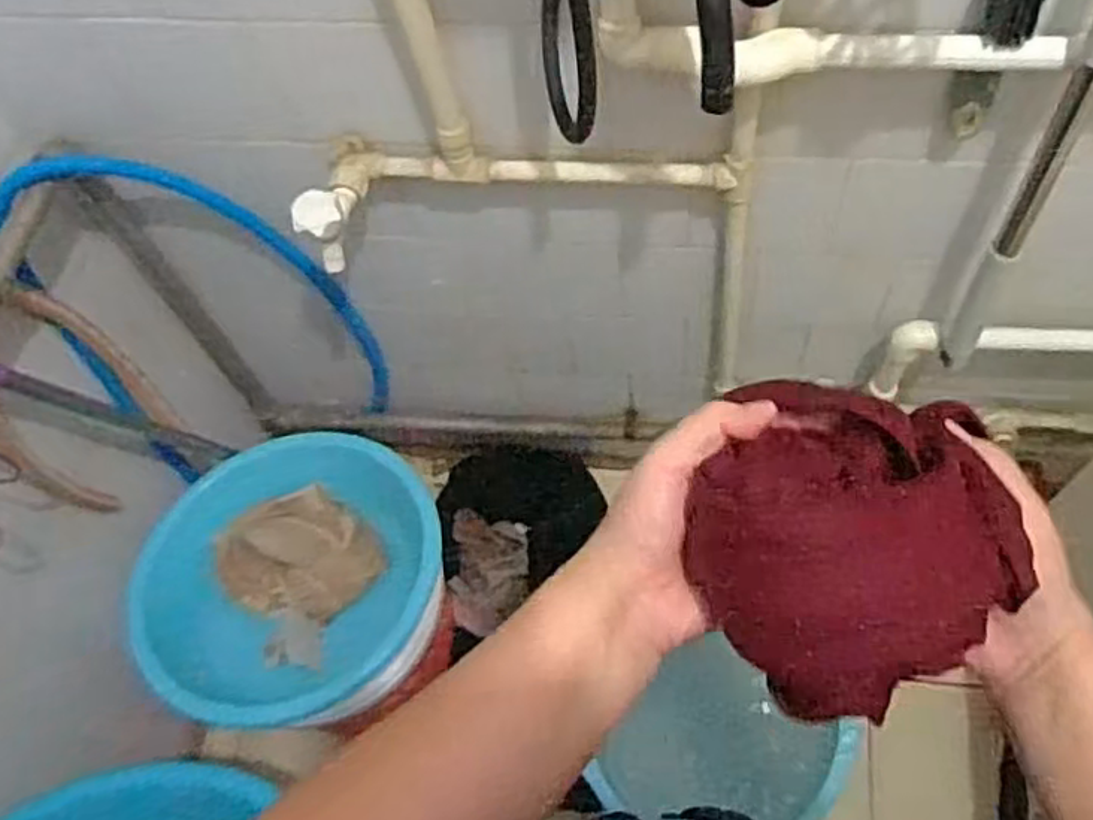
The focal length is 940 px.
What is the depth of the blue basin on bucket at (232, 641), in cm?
108.7
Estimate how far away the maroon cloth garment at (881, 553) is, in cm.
40.8
